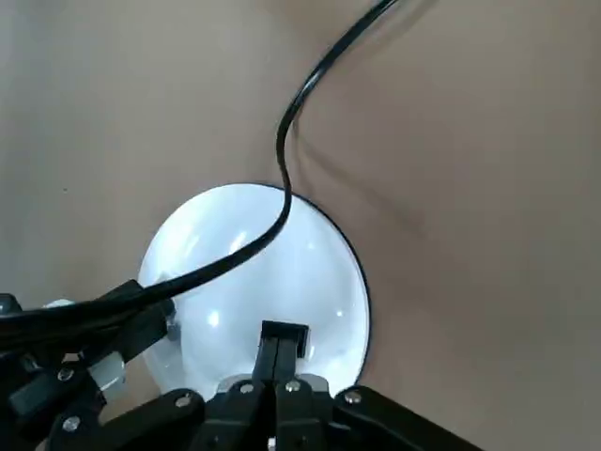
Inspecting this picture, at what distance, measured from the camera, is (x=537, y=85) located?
161mm

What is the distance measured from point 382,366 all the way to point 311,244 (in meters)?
0.070

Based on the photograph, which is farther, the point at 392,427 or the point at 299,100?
the point at 299,100

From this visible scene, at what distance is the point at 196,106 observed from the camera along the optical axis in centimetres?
22.3

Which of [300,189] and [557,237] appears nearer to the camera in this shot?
[557,237]

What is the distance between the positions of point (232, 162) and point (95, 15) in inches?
6.34

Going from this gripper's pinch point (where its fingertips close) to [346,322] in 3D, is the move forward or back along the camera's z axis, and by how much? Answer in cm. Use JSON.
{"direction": "forward", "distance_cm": 1.9}

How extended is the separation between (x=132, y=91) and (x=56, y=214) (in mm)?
105

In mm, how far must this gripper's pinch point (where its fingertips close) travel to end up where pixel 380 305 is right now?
56

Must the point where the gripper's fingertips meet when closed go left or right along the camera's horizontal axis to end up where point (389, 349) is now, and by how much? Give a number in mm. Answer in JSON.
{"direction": "right", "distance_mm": 51}

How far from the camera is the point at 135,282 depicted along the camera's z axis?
20.6 cm

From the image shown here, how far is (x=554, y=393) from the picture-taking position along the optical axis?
154 millimetres

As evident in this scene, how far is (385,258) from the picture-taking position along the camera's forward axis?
0.180 metres

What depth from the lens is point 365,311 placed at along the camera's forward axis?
0.574 feet

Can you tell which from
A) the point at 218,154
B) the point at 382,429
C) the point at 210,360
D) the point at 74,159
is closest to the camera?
the point at 382,429

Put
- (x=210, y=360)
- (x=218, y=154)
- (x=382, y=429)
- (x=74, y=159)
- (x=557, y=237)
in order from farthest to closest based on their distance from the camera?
(x=74, y=159)
(x=218, y=154)
(x=210, y=360)
(x=557, y=237)
(x=382, y=429)

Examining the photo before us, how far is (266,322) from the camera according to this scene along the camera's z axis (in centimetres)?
17.1

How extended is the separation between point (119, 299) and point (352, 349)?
106 millimetres

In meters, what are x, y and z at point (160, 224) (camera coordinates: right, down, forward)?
(-0.089, -0.002, 0.228)

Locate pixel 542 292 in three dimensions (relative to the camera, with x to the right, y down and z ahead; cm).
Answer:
(10.5, 2.9, 15.7)

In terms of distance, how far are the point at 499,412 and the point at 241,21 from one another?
0.245 m

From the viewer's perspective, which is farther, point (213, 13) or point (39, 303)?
point (39, 303)

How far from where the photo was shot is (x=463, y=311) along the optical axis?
0.167 meters

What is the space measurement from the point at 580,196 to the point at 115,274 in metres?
0.260

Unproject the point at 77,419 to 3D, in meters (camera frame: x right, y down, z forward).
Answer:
(-0.080, 0.068, 0.128)

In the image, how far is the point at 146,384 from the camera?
0.226 metres

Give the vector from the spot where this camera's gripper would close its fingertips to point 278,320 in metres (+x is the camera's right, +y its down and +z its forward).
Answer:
(-0.003, -0.007, 0.028)
